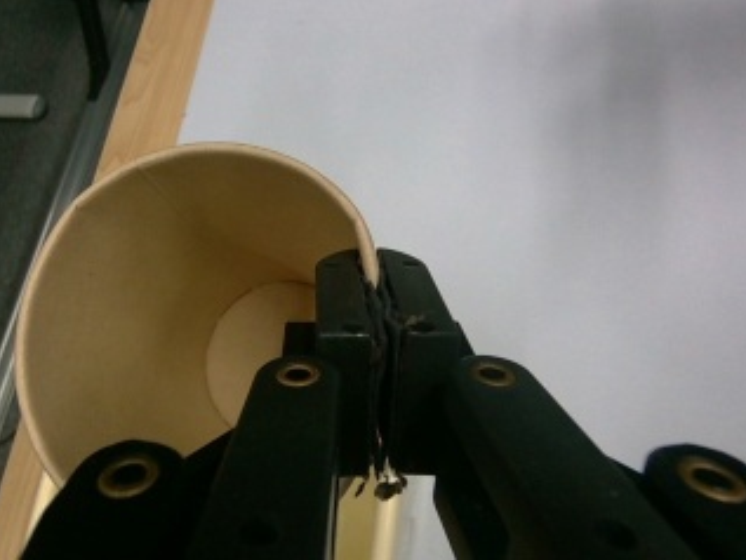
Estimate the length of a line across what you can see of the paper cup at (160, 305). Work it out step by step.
Actual span ≈ 7.4 cm
Endpoints: (32, 434), (301, 165)
Apparent span = √((301 - 32)² + (434 - 165)²) = 380 px
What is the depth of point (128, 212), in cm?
12.1
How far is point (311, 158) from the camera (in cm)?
43.1
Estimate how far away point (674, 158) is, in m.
0.356
